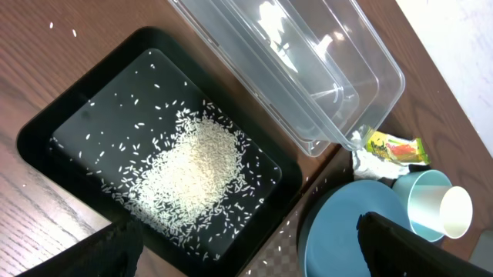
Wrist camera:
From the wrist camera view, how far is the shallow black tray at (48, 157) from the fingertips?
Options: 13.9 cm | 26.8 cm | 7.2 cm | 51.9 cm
26.8 cm
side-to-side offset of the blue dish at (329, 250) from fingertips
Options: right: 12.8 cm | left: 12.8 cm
right: 12.8 cm
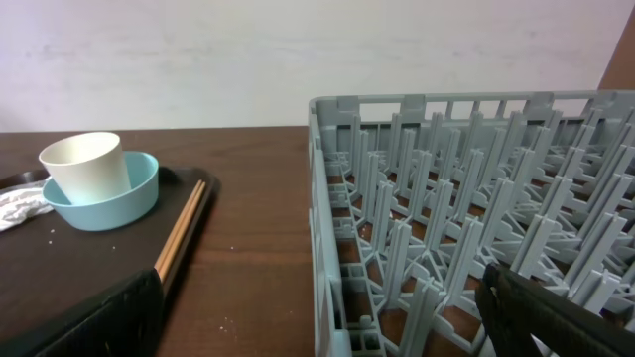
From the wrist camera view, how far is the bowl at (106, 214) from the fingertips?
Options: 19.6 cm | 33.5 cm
33.5 cm
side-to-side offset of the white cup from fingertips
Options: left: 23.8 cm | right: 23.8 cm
left: 23.8 cm
